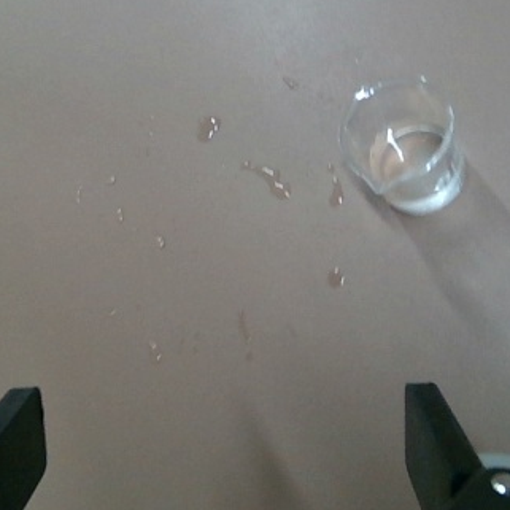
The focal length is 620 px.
Prompt: Measure the sideways offset of the cup @ (396, 139) from the jaws.
(1) 79 mm to the left
(2) 79 mm to the right
Response: 2

Prompt: After a 200 mm push forward along its pointing axis, is the end effector still shy of the cup @ (396, 139)?
(1) No
(2) Yes
Response: 1

